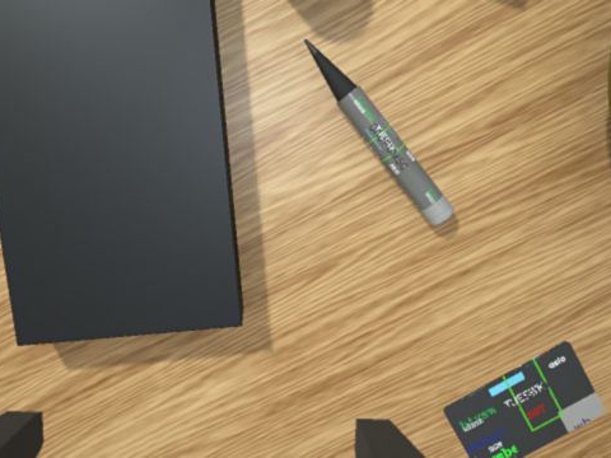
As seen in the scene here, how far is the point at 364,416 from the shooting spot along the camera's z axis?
30.7 cm

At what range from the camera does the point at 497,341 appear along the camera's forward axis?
12.13 inches

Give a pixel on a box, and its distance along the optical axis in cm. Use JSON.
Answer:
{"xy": [108, 166], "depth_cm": 24.1}

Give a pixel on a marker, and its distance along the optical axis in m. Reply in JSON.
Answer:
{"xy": [385, 141], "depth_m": 0.270}

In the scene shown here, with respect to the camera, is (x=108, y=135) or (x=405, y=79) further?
(x=405, y=79)

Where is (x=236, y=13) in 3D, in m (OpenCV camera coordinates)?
(-0.038, -0.117, 0.268)

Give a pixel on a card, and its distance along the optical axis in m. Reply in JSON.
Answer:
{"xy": [526, 406], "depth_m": 0.315}

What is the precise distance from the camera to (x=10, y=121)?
0.23m

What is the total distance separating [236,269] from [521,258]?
0.17m

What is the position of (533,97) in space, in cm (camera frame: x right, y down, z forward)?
(12.7, -7.4, 29.0)

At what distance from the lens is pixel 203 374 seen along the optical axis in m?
0.29

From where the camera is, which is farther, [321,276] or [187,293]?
[321,276]

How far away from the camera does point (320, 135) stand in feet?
0.92

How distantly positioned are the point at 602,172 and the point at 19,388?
0.36m

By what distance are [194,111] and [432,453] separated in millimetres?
247

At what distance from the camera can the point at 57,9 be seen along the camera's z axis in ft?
0.75

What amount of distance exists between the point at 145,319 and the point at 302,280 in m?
0.09

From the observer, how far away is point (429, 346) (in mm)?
304

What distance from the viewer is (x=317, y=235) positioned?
0.29 meters
